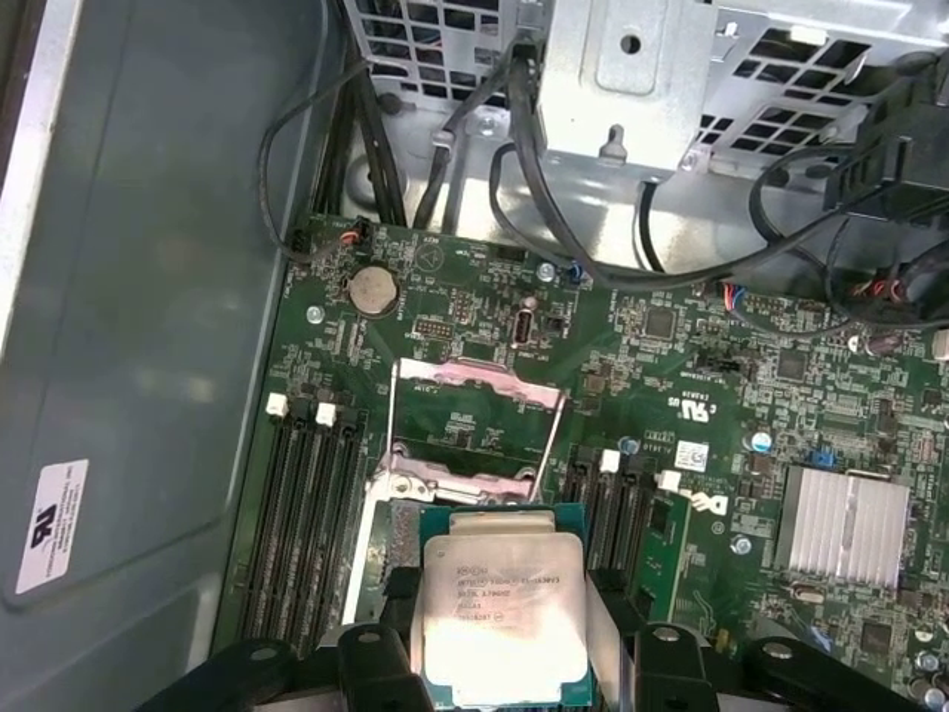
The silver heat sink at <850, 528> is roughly 4.9 centimeters across.
